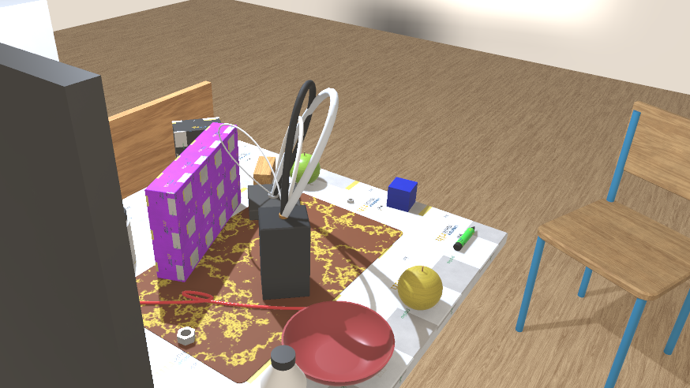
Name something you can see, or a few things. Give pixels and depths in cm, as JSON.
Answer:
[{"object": "box", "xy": [193, 201], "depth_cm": 107.6}, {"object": "block", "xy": [264, 170], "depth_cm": 139.3}, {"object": "bowl", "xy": [339, 342], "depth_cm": 96.8}, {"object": "marker", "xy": [464, 239], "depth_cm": 121.8}]

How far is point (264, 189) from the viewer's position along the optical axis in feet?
4.378

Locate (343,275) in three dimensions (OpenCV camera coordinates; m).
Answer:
(-0.002, 0.153, 1.123)

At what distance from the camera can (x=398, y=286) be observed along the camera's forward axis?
3.407ft

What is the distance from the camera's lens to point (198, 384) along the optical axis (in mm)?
888

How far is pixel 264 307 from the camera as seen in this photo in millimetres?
1031

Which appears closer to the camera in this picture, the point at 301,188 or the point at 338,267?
the point at 301,188

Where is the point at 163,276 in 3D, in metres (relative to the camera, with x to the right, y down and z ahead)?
(-0.328, 0.150, 1.090)

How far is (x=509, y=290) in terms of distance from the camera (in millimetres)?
2498

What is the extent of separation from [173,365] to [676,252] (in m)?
1.718

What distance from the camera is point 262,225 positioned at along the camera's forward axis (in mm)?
986

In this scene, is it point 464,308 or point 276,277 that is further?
point 464,308

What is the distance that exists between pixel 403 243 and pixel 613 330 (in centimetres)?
148.5

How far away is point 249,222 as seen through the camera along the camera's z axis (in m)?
1.264

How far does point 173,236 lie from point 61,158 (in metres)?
0.755

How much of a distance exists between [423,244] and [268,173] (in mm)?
402

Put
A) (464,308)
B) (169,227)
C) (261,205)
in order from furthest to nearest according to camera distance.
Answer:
(464,308) > (261,205) > (169,227)

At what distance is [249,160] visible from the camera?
1.511 metres
